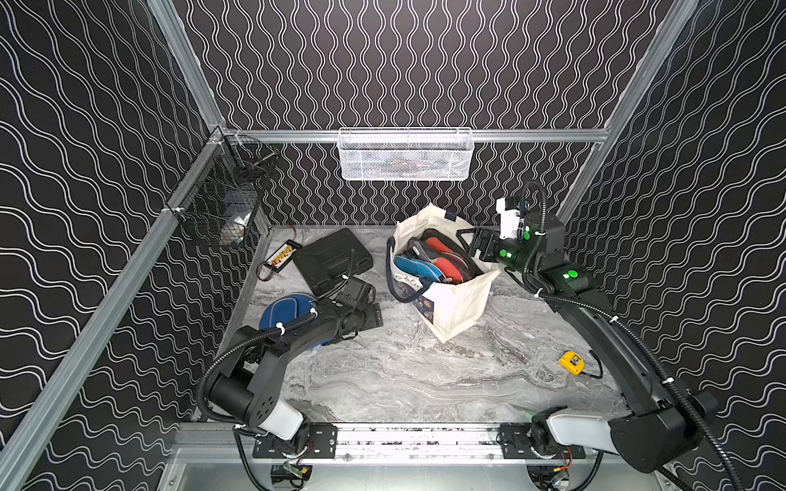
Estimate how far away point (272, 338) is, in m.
0.493
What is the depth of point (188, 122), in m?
0.822
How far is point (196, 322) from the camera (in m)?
0.848
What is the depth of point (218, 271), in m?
0.957
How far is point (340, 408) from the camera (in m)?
0.812
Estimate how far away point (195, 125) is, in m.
0.854
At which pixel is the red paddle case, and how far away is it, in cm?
(454, 265), 87.8 cm
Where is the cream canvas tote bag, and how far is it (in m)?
(431, 265), 0.878 m
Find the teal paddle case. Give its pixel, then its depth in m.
(409, 265), 0.955 m
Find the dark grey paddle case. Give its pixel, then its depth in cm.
(434, 243), 99.4 cm
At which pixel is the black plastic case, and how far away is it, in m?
(317, 262), 1.047 m
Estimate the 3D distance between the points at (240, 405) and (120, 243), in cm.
43.4
